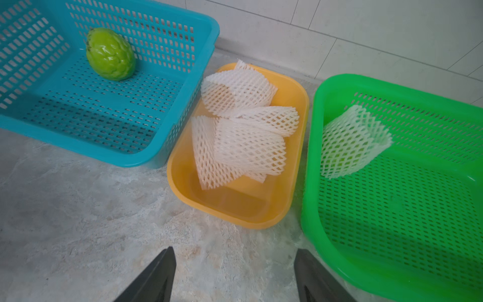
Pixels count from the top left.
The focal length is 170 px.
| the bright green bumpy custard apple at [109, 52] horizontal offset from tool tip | left: 21.7 cm |
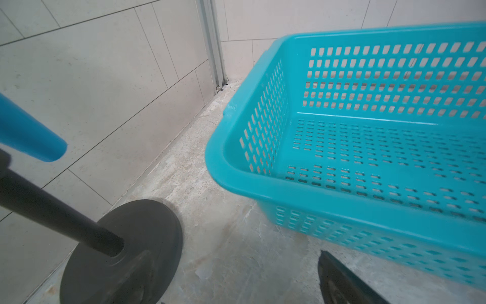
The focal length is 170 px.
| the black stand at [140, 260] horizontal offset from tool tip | left: 4.7 cm |
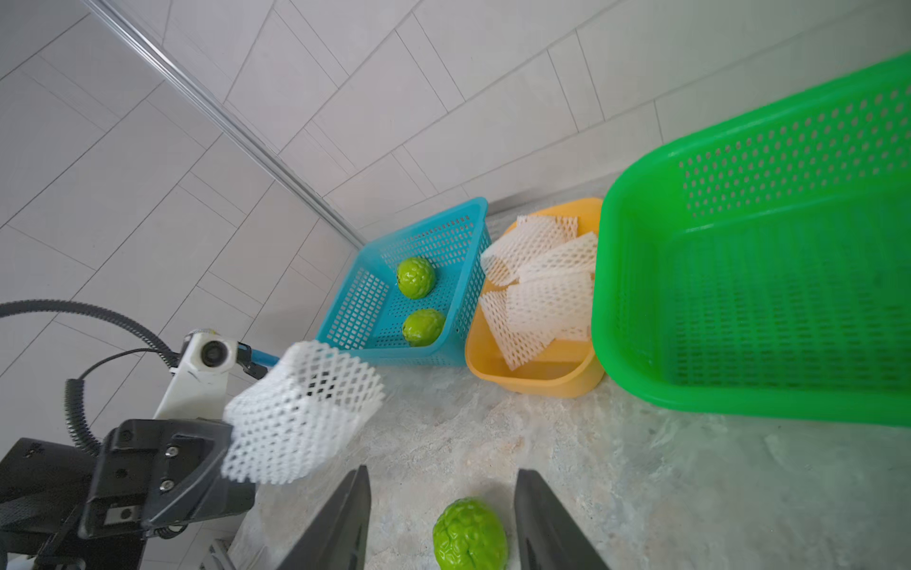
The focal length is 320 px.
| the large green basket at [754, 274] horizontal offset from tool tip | right: 30.1 cm |
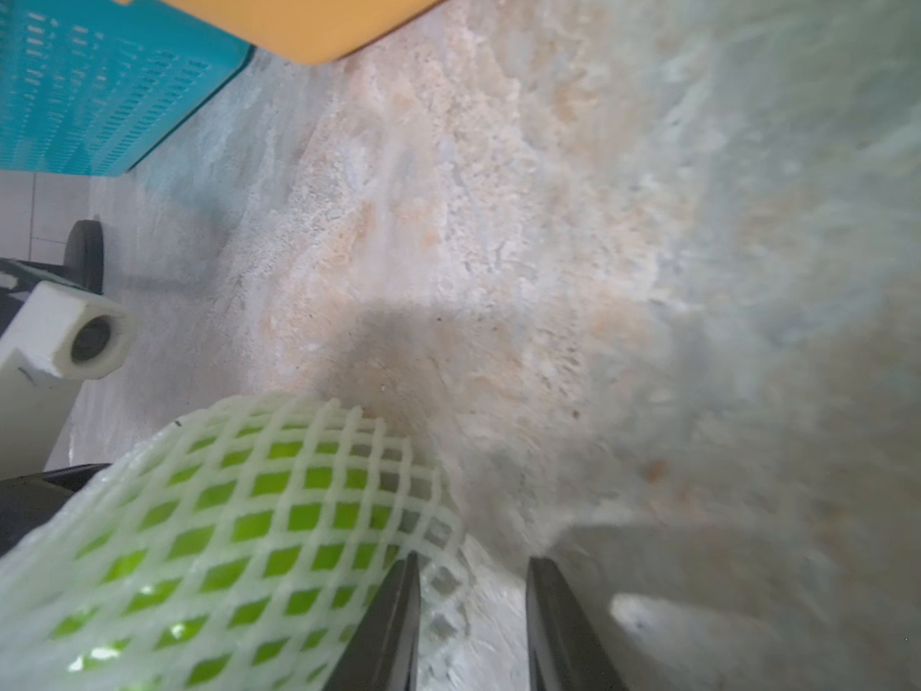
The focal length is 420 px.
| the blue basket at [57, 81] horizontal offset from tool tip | left: 19.8 cm |
